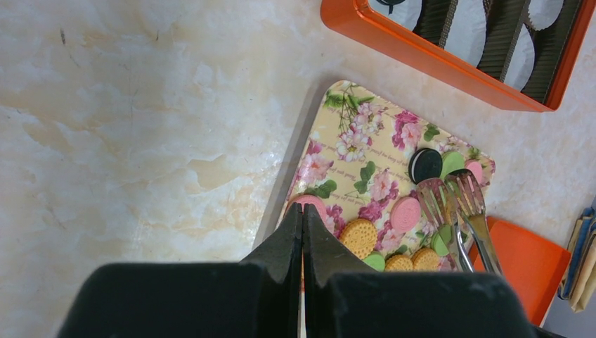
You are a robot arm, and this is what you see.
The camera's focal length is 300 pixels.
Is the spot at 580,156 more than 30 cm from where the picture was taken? Yes
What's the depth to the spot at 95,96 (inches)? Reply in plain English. The camera is separated from the spot at 95,96 by 8.3 in.
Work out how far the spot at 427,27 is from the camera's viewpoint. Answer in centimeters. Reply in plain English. From the lens, the spot at 427,27 is about 29.5 cm away.
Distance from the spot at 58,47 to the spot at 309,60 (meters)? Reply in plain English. The Euclidean distance from the spot at 309,60 to the spot at 58,47 measures 0.184 m.
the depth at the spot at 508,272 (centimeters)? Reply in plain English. Relative to the camera, the spot at 508,272 sits at a depth of 53.4 cm.
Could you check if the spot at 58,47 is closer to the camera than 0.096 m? No
